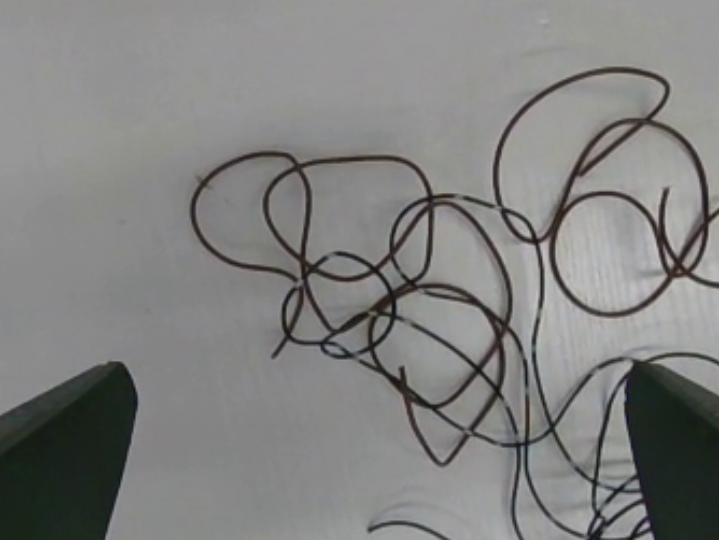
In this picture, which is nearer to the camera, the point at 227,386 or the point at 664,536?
the point at 664,536

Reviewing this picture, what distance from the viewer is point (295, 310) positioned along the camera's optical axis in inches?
11.95

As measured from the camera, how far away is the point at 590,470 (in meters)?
0.30

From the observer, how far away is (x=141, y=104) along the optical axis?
1.005ft

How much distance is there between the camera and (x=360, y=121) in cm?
30.3

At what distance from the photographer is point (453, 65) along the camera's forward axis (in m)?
0.30

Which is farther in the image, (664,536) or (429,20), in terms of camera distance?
(429,20)

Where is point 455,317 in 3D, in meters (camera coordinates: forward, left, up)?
(0.302, -0.034, -0.017)

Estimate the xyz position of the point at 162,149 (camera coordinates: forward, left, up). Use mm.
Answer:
(306, 71, 43)

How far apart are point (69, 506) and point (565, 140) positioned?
0.23m

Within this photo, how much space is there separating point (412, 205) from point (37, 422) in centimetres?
20.2

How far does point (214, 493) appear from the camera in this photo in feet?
1.00

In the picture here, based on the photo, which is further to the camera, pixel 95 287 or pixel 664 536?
pixel 95 287

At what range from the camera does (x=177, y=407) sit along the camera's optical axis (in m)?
0.31

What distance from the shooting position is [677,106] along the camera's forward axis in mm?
298

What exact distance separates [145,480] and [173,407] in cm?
2.9

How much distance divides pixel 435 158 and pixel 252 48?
3.00 inches

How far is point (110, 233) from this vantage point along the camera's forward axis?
307mm

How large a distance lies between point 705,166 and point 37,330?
24.7 centimetres

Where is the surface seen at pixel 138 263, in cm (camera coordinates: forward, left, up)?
(30.7, 7.9, 0.2)

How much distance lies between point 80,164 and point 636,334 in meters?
0.21
